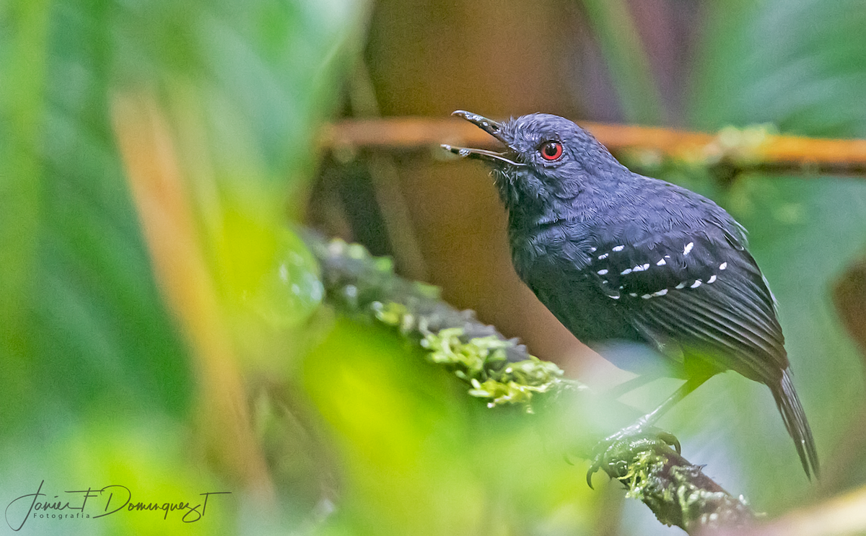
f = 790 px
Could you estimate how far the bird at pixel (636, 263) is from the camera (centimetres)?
20.2 centimetres
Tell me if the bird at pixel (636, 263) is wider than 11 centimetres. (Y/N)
N
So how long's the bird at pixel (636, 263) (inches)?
5.1 inches
